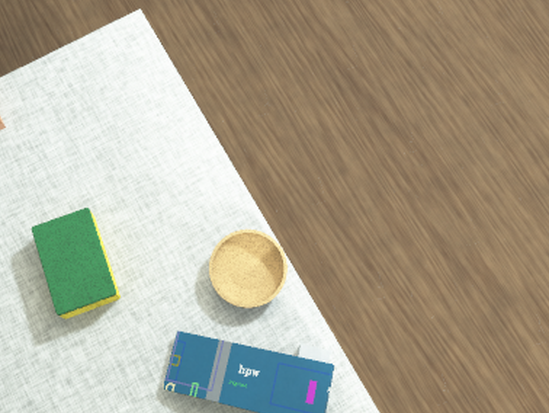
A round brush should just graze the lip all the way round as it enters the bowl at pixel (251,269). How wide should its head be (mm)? 79
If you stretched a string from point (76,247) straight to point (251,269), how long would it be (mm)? 198
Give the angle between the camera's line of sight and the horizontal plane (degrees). 75
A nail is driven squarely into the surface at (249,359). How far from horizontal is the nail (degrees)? 74
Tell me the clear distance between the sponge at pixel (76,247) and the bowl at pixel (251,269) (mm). 102
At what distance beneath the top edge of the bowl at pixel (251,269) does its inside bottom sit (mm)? 21
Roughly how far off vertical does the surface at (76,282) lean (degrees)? 90
